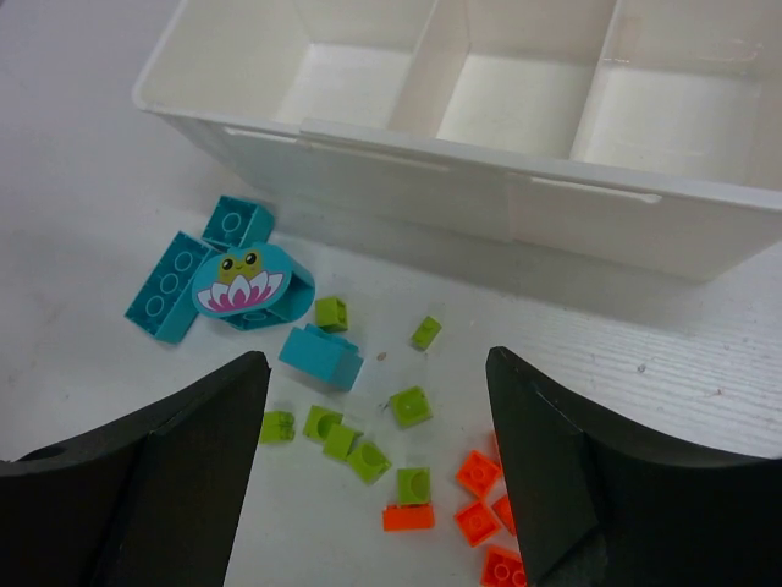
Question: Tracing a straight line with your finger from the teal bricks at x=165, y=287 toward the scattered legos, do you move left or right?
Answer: right

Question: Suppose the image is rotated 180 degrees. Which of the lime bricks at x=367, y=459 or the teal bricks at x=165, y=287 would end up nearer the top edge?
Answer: the lime bricks

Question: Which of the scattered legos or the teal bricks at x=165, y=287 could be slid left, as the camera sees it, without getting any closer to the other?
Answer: the teal bricks

